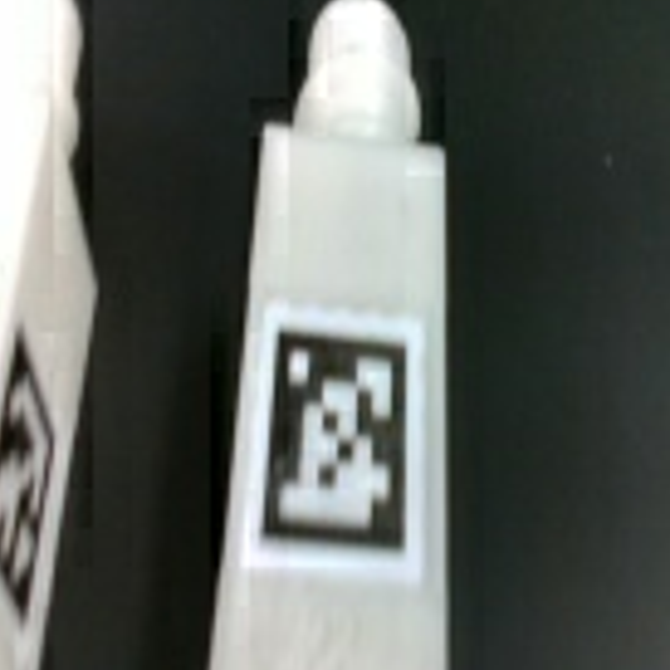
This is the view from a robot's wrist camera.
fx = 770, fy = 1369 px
**i need the depth for point [452, 85]
(Unit: cm) Round it. Say it as you would aloud.**
Seventeen centimetres.

**Out of point [158, 290] and point [46, 276], which is closer in?**
Point [46, 276].

**the depth at point [105, 212] (cm)? Round it. Say it as you would aloud.**
Sixteen centimetres.

**Judging from the image, how far is point [217, 452] from point [452, 85] (cm)? Round it. Say it as you would aloud.**
Seven centimetres.

**From the viewpoint of this shot, is point [100, 129] under 8 centimetres away? Reply YES or NO.**
NO.

